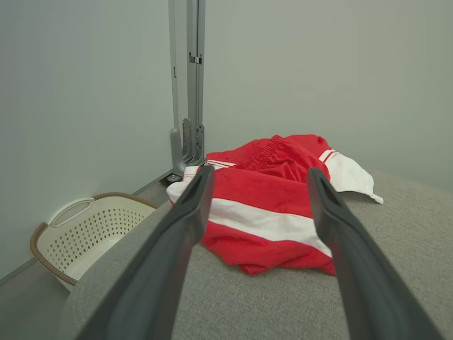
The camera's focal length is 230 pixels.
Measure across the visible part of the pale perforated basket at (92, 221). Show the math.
Physical size ≈ 25.0 cm
Endpoints: (45, 267), (122, 193)
Size in the image = √((122 − 45)² + (267 − 193)²) = 107 px
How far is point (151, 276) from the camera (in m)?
0.062
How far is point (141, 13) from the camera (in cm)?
59.9
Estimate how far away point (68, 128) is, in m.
0.512
